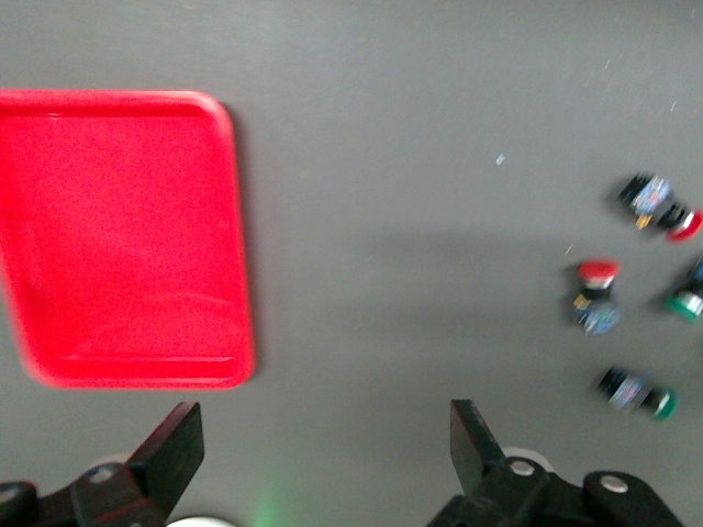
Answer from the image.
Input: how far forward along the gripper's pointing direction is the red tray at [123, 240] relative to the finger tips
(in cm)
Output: Roughly 31.7 cm.
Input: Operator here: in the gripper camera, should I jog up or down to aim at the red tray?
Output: Up.
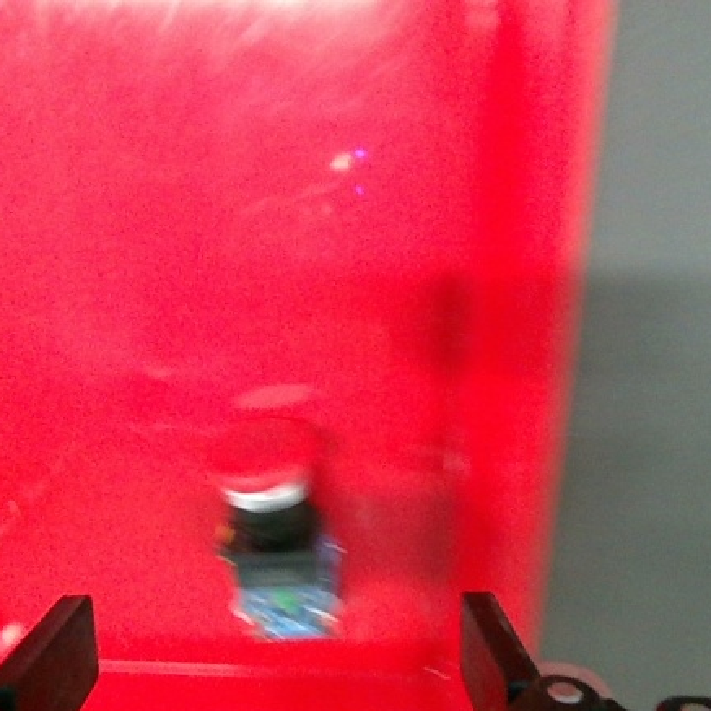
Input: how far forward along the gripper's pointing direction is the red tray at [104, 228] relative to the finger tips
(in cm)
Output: Roughly 5.1 cm.
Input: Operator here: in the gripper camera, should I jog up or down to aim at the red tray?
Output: Up.
